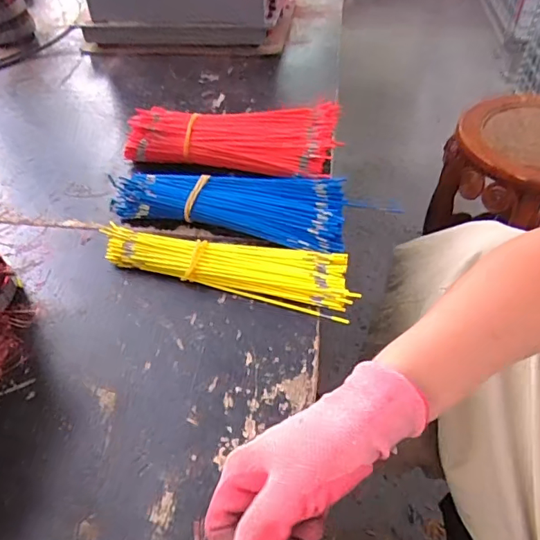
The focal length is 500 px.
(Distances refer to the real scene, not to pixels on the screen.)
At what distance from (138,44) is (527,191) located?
710mm

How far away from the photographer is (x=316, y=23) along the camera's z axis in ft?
2.968

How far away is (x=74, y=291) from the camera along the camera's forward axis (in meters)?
0.471

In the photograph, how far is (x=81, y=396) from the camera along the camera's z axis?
1.306ft

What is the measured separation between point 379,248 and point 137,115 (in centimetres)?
79.5

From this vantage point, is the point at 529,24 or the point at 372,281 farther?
the point at 529,24

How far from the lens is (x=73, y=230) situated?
53.0 cm

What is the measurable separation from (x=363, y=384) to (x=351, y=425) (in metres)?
0.027

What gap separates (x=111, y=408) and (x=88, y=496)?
68 millimetres

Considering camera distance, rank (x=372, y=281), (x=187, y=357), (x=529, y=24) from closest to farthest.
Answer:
(x=187, y=357) < (x=372, y=281) < (x=529, y=24)

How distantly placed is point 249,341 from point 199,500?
0.443 feet

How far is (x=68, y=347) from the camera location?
1.408 ft

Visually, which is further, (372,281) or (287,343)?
(372,281)

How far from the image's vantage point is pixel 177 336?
434 mm

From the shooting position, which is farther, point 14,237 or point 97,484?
point 14,237

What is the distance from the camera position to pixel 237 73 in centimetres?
77.8

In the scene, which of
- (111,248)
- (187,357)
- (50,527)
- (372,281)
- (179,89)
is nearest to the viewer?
(50,527)

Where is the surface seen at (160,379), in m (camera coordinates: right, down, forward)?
(-0.090, 0.090, 0.407)

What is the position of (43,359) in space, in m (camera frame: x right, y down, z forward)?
(-0.195, 0.077, 0.421)

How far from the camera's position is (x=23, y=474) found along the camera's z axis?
0.355 meters

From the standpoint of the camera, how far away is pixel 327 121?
0.581 meters

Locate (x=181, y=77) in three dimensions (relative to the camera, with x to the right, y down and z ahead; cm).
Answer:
(-13.8, -29.6, 76.8)

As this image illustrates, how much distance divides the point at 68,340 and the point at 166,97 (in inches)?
17.16
